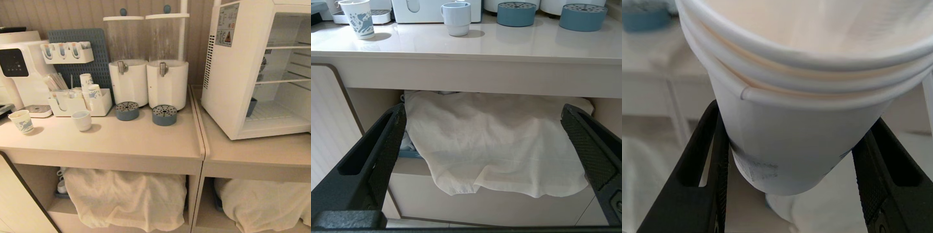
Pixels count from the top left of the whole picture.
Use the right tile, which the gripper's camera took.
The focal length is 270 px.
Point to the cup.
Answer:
[802,143]

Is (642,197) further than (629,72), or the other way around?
(642,197)

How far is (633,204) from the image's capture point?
0.762 meters

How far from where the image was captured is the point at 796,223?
734 millimetres

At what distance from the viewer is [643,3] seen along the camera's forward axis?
0.652 m

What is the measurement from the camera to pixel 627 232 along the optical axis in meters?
0.766

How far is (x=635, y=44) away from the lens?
561 millimetres

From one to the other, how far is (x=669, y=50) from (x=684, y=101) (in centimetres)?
9.5

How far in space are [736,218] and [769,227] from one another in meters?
0.097

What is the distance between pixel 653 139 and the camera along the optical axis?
752 millimetres

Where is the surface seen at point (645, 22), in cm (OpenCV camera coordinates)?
(-30.4, -21.8, 61.6)

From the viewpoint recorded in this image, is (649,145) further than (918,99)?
Yes

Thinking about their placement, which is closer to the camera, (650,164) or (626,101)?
(626,101)

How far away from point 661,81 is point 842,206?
528 mm

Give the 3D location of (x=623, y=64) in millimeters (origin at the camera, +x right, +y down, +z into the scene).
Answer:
(-277, -93, 479)

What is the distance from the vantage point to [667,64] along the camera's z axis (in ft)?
1.476

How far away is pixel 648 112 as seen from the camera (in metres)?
0.523

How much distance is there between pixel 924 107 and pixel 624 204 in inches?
31.39
